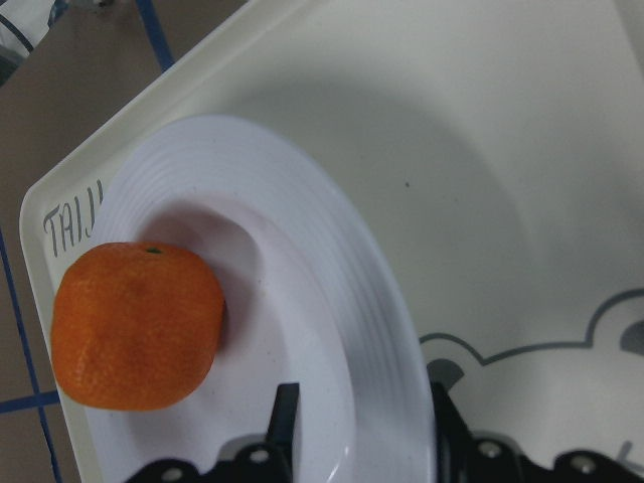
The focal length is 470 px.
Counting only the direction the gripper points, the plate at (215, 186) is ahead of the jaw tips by 18 millimetres.
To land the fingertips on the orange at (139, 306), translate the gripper 83 millimetres to the left, 30 millimetres up and 24 millimetres forward.
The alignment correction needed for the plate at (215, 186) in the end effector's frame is 51 millimetres to the left and 76 millimetres up.
